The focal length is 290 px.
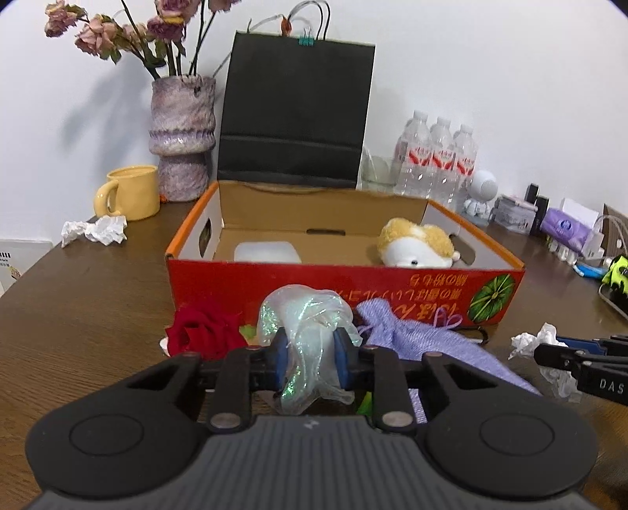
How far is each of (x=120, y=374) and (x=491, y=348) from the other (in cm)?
32.7

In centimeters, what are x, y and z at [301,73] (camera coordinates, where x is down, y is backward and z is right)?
(-32.9, -43.4, -1.9)

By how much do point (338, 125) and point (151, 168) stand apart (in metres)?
0.345

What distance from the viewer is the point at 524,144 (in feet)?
2.017

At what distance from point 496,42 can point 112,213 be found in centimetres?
93.9

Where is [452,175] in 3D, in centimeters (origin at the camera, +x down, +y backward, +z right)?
(-20.1, -59.9, 32.3)

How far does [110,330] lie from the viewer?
0.682ft

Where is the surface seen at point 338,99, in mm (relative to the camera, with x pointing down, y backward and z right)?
(-285, -455, 46)

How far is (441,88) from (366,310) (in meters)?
0.611

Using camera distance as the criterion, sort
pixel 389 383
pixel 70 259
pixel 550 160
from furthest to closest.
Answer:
1. pixel 550 160
2. pixel 70 259
3. pixel 389 383

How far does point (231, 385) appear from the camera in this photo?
2.94 inches

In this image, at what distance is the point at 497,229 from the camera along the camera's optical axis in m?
0.625

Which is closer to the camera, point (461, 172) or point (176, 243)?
point (176, 243)

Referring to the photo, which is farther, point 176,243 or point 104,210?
point 104,210

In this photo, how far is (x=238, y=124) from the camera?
0.458m

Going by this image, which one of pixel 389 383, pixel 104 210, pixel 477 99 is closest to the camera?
pixel 389 383

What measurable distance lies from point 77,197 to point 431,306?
0.830 m

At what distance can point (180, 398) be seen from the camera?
0.226 ft

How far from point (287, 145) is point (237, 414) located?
1.611ft

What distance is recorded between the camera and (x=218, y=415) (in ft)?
0.199

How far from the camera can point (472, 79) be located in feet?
1.750

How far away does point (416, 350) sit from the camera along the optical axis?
181 millimetres

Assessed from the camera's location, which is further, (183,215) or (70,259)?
(183,215)
